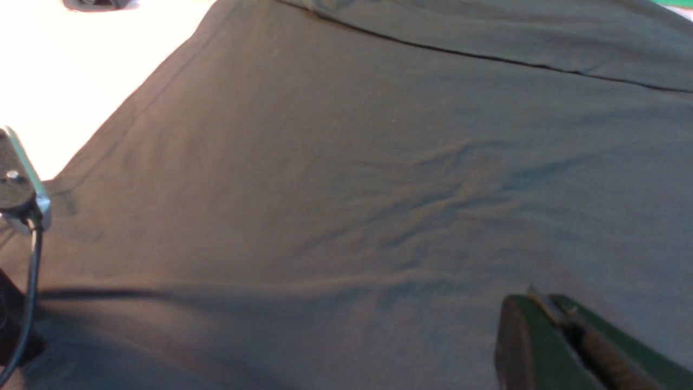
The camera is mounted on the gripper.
1. How far from the camera would you say the shirt near (352, 189) is (mm)? No need to be exact.
422
2. Which would the camera see as farther away: the spot at pixel (247, 91) or the spot at pixel (372, 183)?
spot at pixel (247, 91)
3. Compare the depth of the spot at pixel (588, 30) and the spot at pixel (308, 361); which is closer to the camera?
spot at pixel (308, 361)
4. I'd like the distance from the camera to the spot at pixel (548, 109). In mm, please. No need to be exact.
444
5. i need the depth for the spot at pixel (640, 93)
In mm, please. No need to be exact.
441
6. Tell me the distance from the camera to the spot at pixel (570, 148). In mm, please. No need to be exact.
418
